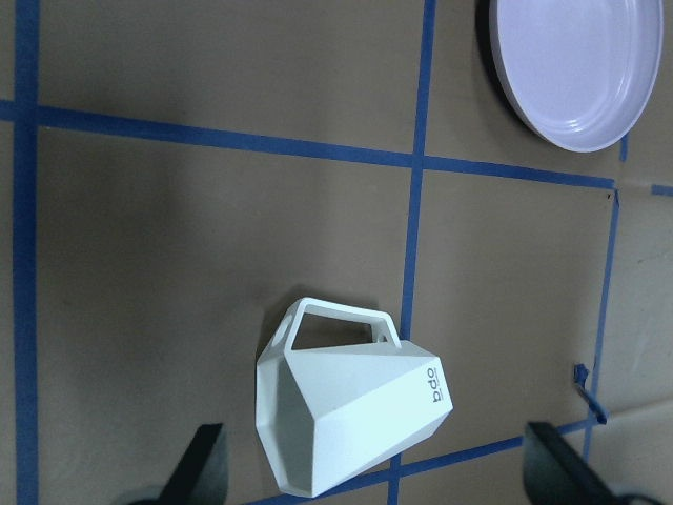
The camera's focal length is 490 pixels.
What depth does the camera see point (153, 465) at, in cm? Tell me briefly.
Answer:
The range from the camera to point (153, 465) is 27.8 cm.
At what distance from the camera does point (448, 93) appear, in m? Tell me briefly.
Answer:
Seen from the camera, point (448, 93) lies at a depth of 0.355 m.
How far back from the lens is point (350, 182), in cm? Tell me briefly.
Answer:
The depth of point (350, 182) is 32.3 cm.
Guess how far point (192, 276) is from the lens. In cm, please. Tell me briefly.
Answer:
Seen from the camera, point (192, 276) lies at a depth of 27.8 cm.
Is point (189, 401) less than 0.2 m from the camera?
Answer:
No
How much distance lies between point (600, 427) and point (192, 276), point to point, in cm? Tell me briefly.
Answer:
The actual distance between point (600, 427) and point (192, 276) is close to 45.9 cm.
